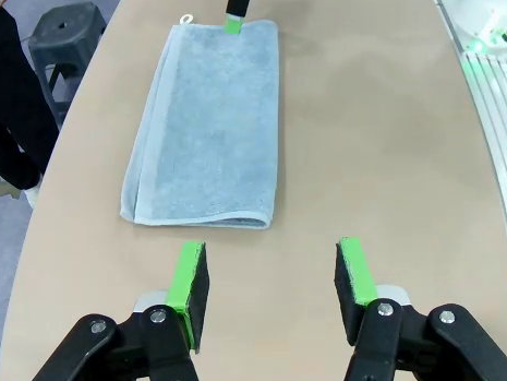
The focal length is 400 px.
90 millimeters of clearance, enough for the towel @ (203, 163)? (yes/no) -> no
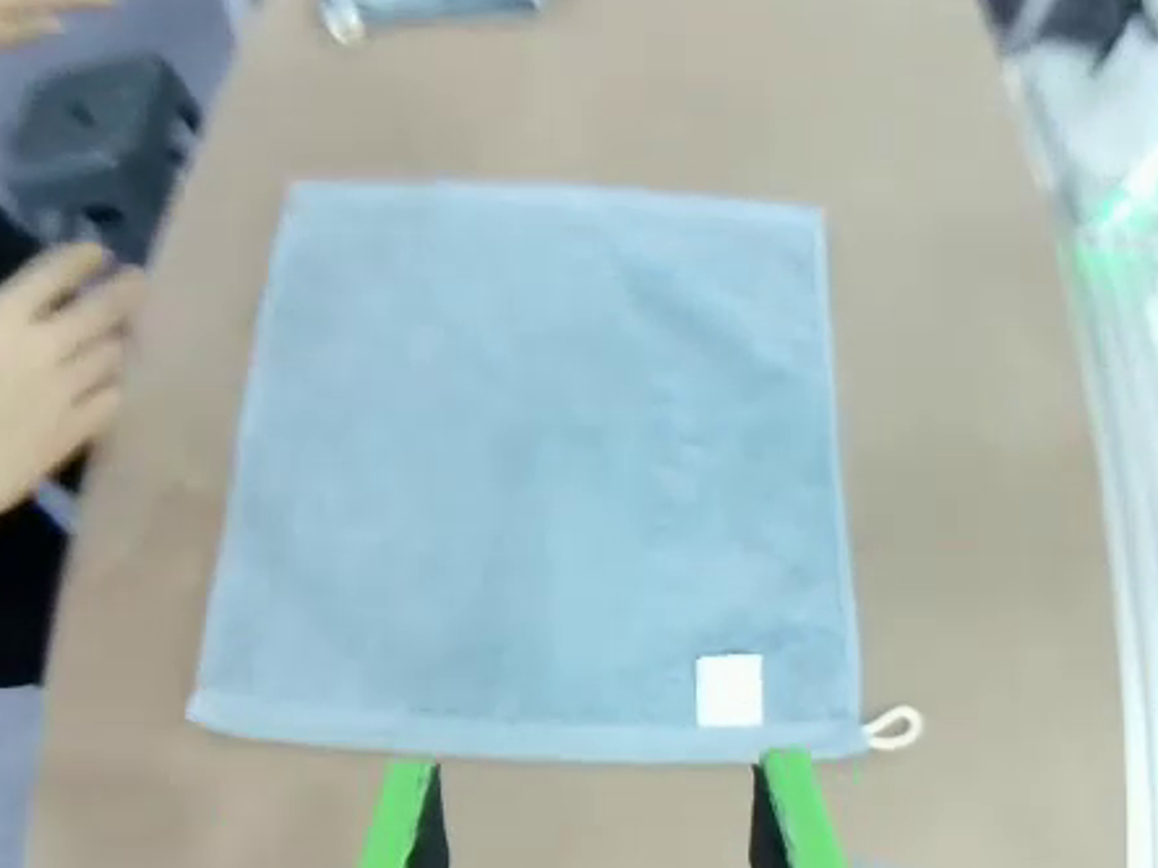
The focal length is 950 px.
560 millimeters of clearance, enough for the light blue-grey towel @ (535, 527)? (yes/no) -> yes
